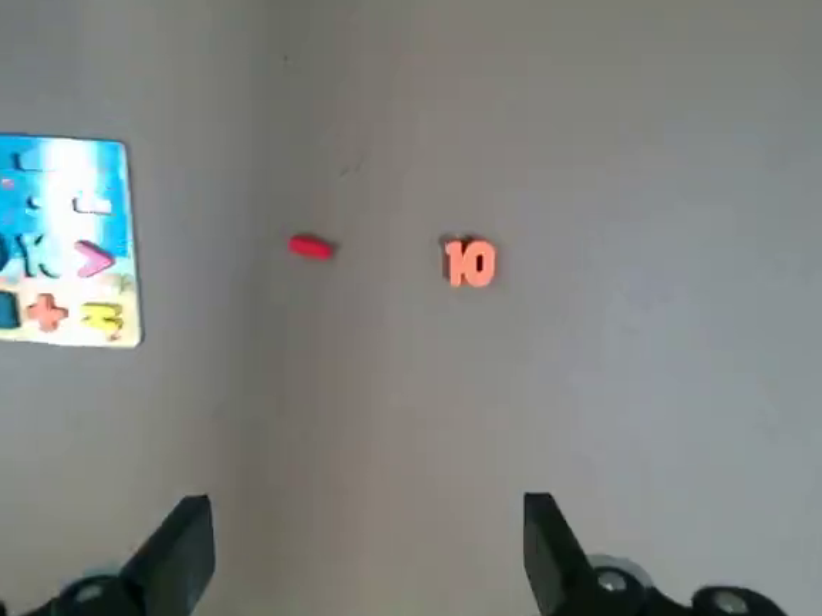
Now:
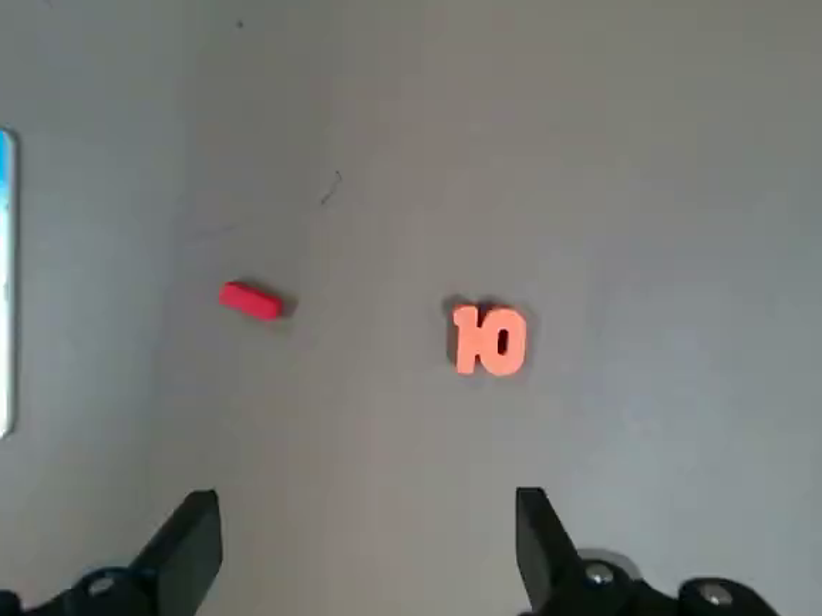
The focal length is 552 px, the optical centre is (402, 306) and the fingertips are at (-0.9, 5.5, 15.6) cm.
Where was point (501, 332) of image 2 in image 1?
[478, 257]
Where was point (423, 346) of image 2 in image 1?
[424, 271]
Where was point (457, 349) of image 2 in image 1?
[449, 270]
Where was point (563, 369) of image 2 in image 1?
[522, 278]
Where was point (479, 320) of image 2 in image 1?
[463, 250]
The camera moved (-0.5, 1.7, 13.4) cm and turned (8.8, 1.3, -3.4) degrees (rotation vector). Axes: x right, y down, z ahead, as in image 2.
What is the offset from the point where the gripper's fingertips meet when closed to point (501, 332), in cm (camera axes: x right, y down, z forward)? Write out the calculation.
In image 1: (478, 257)
Lens distortion: small
With the camera's turn undone = (478, 257) rotated by (-8.8, -1.3, 3.4) degrees = (465, 346)
Shift in x = 465 - 501 = -36 px
Pixels from centre = 465 - 402 = 63 px
Depth = (focal length · move right - pixels from centre · move ahead) / shift = (552 · (-0.5) - 63 · 13.4) / (-36) = (-276 - 844.2) / (-36) = -1120.2 / (-36) = 31.1 cm
Right of the camera = (x - centre x) · depth / focal length = (501 - 402) · 31.1 / 552 = 5.6 cm
Down from the camera = (y - centre y) · depth / focal length = (332 - 306) · 31.1 / 552 = 1.5 cm
From the fingertips = (right, down, depth) - fingertips = (5.6, 1.5, 31.1) - (-0.9, 5.5, 15.6) = (6.5, -4.0, 15.5) cm
Between the fingers? no
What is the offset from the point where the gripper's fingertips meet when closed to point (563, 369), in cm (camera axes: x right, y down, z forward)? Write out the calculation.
In image 1: (522, 278)
Lens distortion: small
With the camera's turn undone = (522, 278) rotated by (-8.8, -1.3, 3.4) degrees = (508, 370)
Shift in x = 508 - 563 = -55 px
Pixels from centre = 508 - 402 = 106 px
Depth = (focal length · move right - pixels from centre · move ahead) / shift = (552 · (-0.5) - 106 · 13.4) / (-55) = (-276 - 1420.4) / (-55) = -1696.4 / (-55) = 30.8 cm
Right of the camera = (x - centre x) · depth / focal length = (563 - 402) · 30.8 / 552 = 9.0 cm
Down from the camera = (y - centre y) · depth / focal length = (369 - 306) · 30.8 / 552 = 3.5 cm
From the fingertips = (right, down, depth) - fingertips = (9.0, 3.5, 30.8) - (-0.9, 5.5, 15.6) = (9.9, -2.0, 15.2) cm
Between the fingers? no
